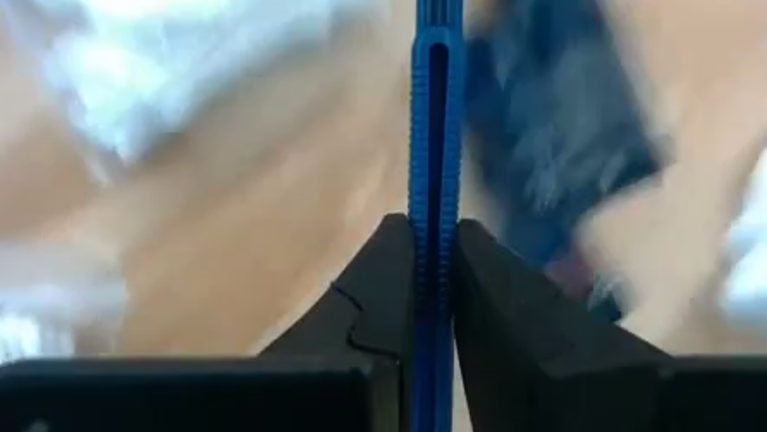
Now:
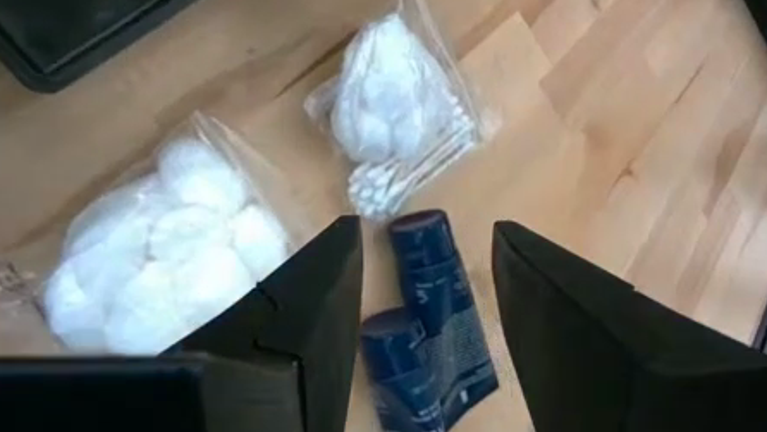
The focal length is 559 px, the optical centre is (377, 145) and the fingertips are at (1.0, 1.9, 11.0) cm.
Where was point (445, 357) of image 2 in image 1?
[576, 94]
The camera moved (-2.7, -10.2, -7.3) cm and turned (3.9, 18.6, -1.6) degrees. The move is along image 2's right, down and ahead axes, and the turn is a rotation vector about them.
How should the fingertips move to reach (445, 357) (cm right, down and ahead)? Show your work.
Same point in image 1: (576, 94)
Lens distortion: small
Corrected for the turn = (576, 94) rotated by (-3.9, -18.6, 1.6) degrees = (387, 137)
Parallax in y = 137 - 357 = -220 px
Pixels from centre = 137 - 145 = -8 px
Depth = (focal length * move down - pixels from centre * move ahead) / parallax = (559 * (-10.2) - (-8) * (-7.3)) / (-220) = (-5701.8 - 58.4) / (-220) = -5760.2 / (-220) = 26.2 cm
Right of the camera = (x - centre x) * depth / focal length = (445 - 377) * 26.2 / 559 = 3.2 cm
Down from the camera = (y - centre y) * depth / focal length = (357 - 145) * 26.2 / 559 = 9.9 cm
Offset = (right, down, depth) - fingertips = (3.2, 9.9, 26.2) - (1.0, 1.9, 11.0) = (2.2, 8.0, 15.2) cm
Is that point where the fingertips would close? no
